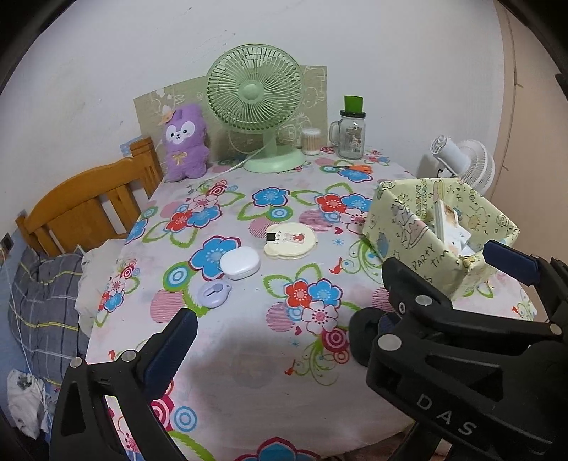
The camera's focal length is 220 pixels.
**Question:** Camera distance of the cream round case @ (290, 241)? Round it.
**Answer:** About 32cm.

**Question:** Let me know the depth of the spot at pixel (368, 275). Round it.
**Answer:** About 27cm.

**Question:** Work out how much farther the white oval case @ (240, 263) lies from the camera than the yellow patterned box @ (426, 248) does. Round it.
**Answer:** About 10cm.

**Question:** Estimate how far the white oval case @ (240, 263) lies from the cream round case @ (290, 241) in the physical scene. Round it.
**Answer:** About 8cm.

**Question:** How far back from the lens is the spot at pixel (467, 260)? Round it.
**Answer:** About 15cm.

